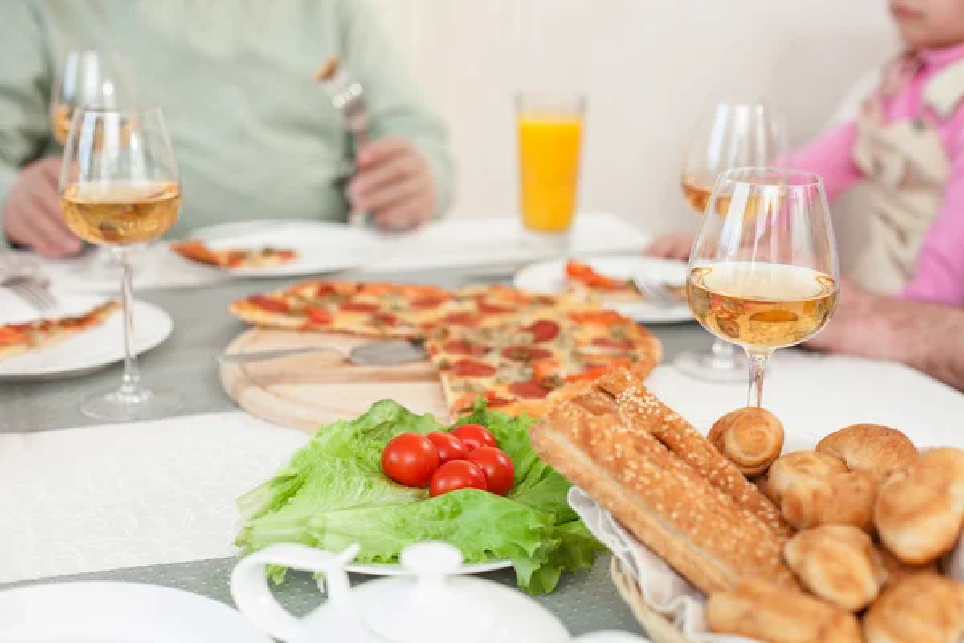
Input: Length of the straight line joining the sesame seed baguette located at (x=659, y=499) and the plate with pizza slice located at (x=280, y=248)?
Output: 789 mm
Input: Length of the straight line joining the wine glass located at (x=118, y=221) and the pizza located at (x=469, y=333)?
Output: 290 mm
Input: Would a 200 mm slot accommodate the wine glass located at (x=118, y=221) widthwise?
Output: yes
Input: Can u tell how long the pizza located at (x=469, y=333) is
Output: 337 mm
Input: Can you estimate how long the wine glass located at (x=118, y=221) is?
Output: 213 mm
